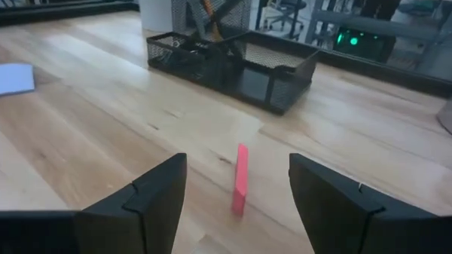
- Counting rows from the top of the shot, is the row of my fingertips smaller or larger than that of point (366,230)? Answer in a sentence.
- The row number is smaller for the fingertips.
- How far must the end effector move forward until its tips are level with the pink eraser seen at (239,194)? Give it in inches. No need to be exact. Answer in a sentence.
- Along where the gripper points, the separation between its tips and the pink eraser seen at (239,194) is 1 inch.
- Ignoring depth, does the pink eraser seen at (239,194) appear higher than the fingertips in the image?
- No.
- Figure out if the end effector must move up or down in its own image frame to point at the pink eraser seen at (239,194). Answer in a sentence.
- In the gripper's camera frame, the direction toward the pink eraser seen at (239,194) is down.
